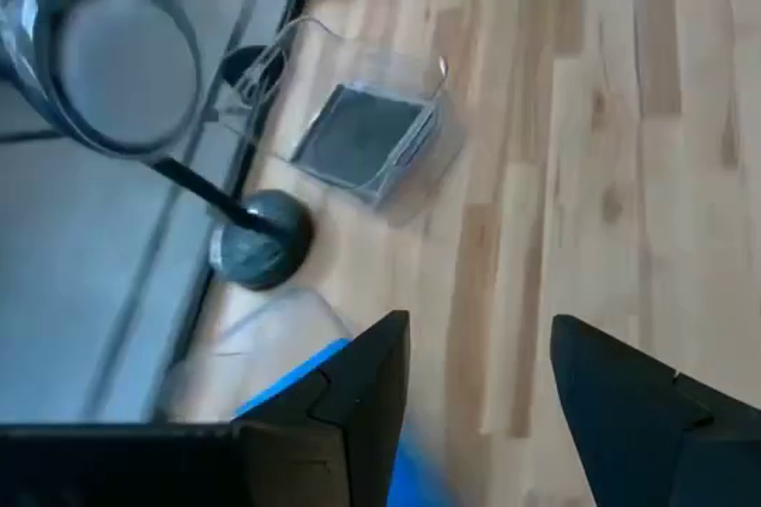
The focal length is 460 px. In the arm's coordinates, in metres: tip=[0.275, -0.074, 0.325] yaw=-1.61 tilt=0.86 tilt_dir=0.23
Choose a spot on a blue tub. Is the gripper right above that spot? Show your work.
Blue tub: at (410, 480)
Spot straight below the gripper: (572, 444)
Gap right in the image ≈ -0.137 m
Gap up in the image ≈ -0.028 m
Image right, in the arm's axes = (cos(yaw), sin(yaw)) = (cos(-1.61), sin(-1.61)) = (-0.039, -0.999)
Image up, in the arm's axes = (-sin(yaw), cos(yaw)) = (0.999, -0.039)
Move = gap right × image right + gap up × image up = -0.137 × (-0.039, -0.999) + (-0.028) × (0.999, -0.039) = (-0.023, 0.138) m
Goal = tip + move = (0.275, -0.074) + (-0.023, 0.138) = (0.252, 0.064) m
Length of the move = √((-0.023)² + 0.138²) = 0.140 m
Lined up (within 0.02 m)? 0.140 ≥ 0.02, so no
